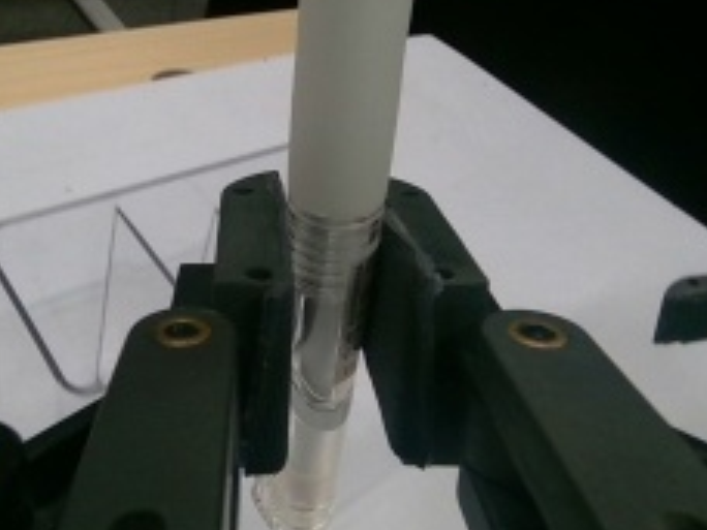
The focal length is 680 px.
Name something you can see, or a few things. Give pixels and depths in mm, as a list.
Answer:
- dropper (345, 162): 85 mm

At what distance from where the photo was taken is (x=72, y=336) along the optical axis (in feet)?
0.73

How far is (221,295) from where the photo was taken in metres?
0.08

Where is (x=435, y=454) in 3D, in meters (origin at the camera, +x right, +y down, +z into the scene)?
(0.010, 0.024, 0.088)

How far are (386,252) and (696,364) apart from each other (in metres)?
0.36

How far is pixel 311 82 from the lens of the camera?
0.264ft

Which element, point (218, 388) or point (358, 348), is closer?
point (218, 388)

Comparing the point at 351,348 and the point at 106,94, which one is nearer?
the point at 351,348

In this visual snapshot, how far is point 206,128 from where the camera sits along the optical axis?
406mm

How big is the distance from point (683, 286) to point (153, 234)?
0.18m

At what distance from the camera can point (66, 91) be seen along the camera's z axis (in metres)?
0.42

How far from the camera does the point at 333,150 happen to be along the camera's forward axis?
84 millimetres

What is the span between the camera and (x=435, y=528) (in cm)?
27.5

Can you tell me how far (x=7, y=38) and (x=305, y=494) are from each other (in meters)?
1.73

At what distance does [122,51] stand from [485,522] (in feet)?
1.56

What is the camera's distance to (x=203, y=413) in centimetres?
6.1

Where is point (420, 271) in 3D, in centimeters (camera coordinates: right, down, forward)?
(0.8, 0.1, 8.5)

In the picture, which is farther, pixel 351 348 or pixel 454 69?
pixel 454 69
